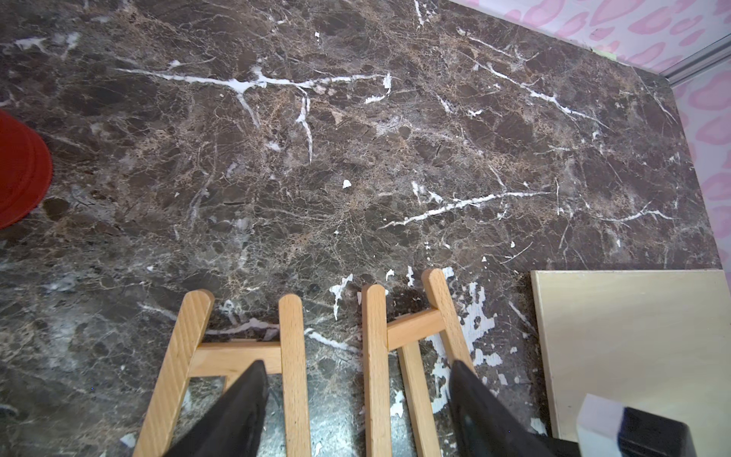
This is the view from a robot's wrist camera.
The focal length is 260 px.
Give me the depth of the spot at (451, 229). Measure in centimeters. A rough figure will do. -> Estimated at 31cm.
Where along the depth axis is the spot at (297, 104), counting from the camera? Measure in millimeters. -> Roughly 278mm from the viewpoint.
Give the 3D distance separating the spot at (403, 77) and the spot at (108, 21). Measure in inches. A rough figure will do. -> It's about 12in.
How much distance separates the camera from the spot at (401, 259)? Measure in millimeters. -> 281mm, roughly.
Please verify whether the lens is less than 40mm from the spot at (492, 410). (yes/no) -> No
